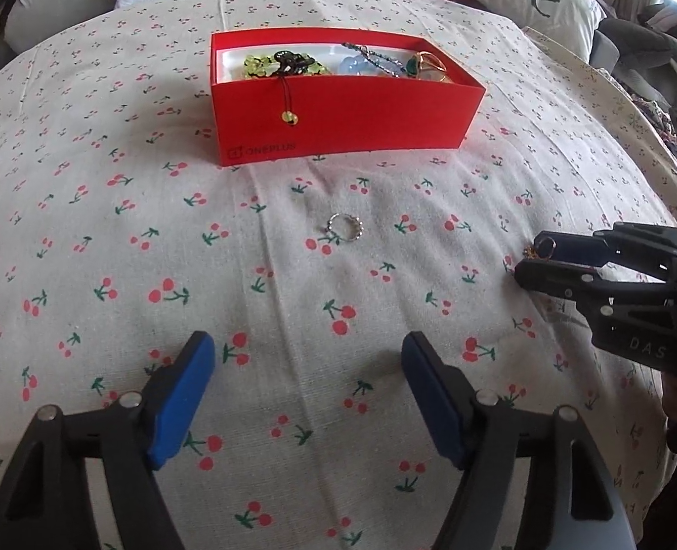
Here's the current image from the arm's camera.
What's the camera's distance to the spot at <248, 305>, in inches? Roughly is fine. 5 inches
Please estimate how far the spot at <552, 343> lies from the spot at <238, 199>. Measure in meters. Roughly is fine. 0.18 meters
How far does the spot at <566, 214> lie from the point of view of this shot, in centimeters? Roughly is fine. 19 centimeters
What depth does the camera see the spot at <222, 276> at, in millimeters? 131 millimeters
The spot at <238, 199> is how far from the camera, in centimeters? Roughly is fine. 15 centimeters
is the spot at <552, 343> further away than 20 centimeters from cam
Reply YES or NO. NO
